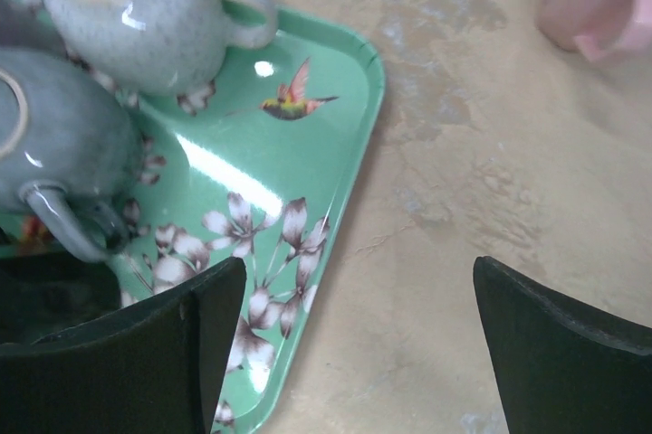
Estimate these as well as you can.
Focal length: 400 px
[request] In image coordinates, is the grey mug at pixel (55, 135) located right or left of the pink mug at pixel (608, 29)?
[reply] left
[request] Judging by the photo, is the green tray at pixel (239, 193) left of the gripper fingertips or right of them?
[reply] left
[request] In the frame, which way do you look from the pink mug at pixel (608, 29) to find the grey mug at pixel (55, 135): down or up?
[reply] down
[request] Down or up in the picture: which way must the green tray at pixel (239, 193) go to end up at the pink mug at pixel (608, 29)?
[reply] up
